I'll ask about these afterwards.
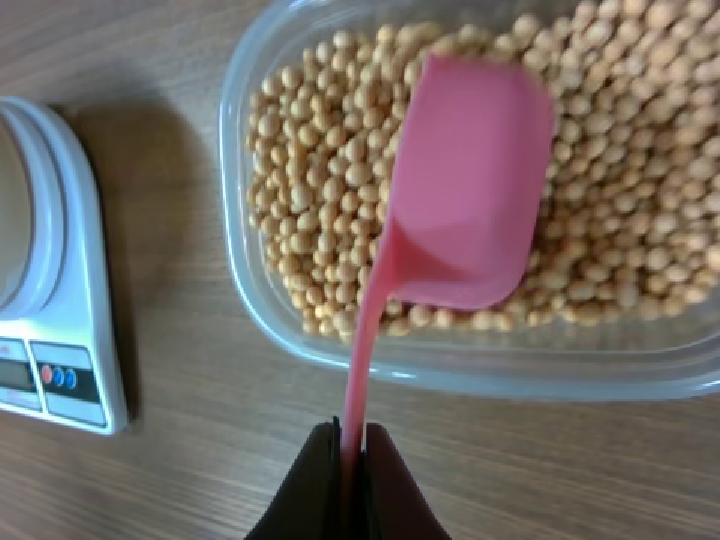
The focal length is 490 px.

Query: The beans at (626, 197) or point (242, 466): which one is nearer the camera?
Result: the beans at (626, 197)
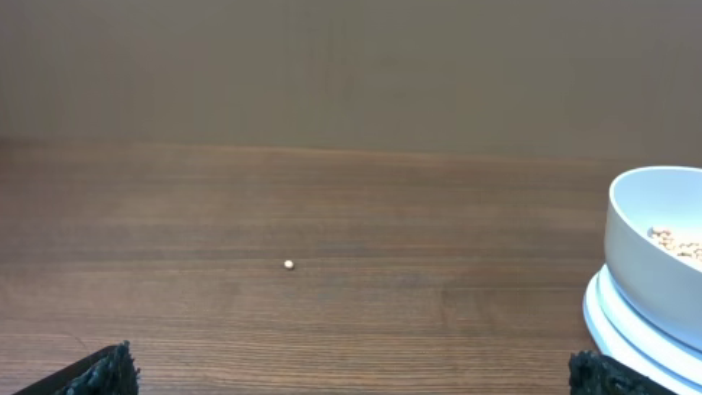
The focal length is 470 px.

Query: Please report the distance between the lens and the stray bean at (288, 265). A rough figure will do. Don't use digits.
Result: forty centimetres
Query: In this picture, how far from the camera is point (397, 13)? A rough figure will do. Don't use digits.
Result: fifty-four centimetres
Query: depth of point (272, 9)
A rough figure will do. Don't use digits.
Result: fifty-four centimetres
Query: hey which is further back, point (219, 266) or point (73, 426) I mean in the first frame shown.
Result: point (73, 426)
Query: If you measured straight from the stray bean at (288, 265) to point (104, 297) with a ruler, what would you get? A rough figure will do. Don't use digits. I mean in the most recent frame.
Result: fourteen centimetres
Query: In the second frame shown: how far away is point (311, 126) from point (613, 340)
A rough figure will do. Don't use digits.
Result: forty-two centimetres
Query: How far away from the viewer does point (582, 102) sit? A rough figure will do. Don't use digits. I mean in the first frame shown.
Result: fourteen centimetres
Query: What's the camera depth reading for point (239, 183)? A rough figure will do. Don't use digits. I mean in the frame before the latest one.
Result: sixteen centimetres
